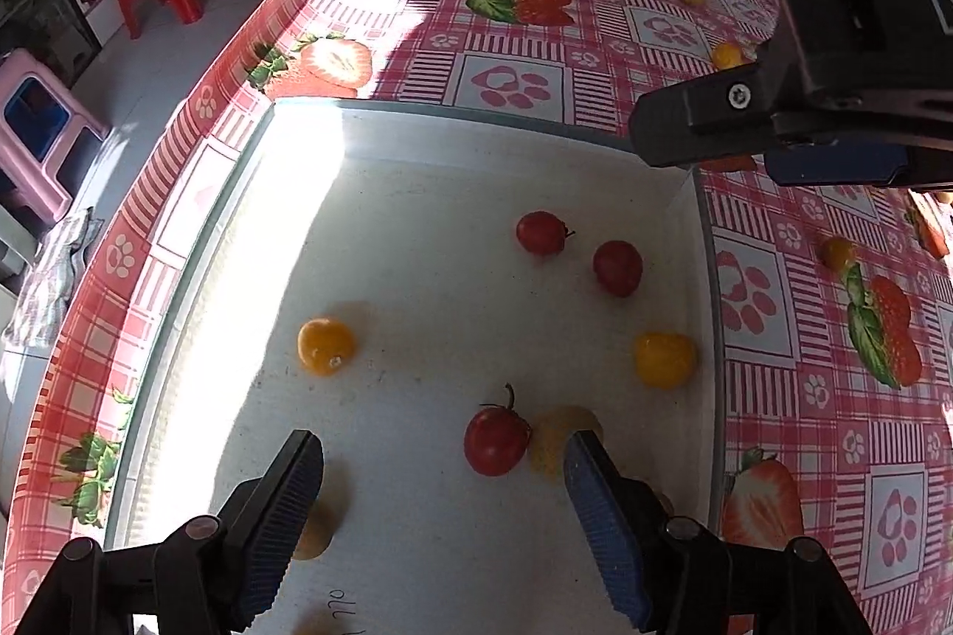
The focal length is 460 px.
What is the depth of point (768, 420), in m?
0.166
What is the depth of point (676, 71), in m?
0.261
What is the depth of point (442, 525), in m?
0.152
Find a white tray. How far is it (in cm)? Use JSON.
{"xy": [374, 216], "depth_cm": 20.5}
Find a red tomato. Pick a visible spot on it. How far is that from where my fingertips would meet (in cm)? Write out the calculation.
Where the fingertips would meet: pixel (442, 438), depth ≈ 13.1 cm
Red tomato: pixel (616, 259), depth ≈ 17.6 cm
Ahead = object depth - fingertip depth = 17.6 - 13.1 = 4.5 cm
Right of the fingertips ≈ 7.1 cm
Down from the fingertips ≈ -5.9 cm
Straight-line distance = √(ahead² + right² + down²) = √(4.5² + 7.1² + (-5.9)²) = 10.3 cm
